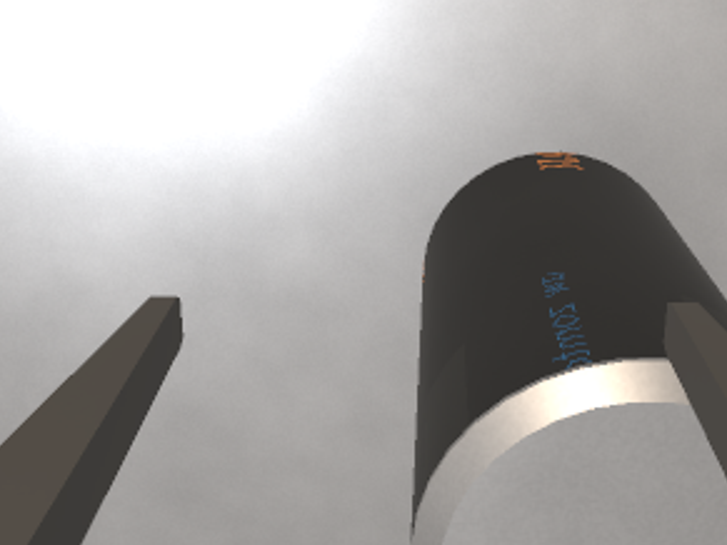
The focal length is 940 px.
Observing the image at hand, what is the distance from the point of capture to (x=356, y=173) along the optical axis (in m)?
0.245

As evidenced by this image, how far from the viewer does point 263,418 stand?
0.901 feet

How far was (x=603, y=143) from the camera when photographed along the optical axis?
23.7 cm

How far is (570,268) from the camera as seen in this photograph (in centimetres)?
16.3

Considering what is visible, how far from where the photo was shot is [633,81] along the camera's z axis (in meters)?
0.231

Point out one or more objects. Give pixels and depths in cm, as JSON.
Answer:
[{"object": "can", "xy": [583, 468], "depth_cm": 13.2}]

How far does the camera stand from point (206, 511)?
0.288 m

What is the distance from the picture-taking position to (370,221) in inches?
9.84

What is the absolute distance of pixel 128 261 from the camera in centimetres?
26.0
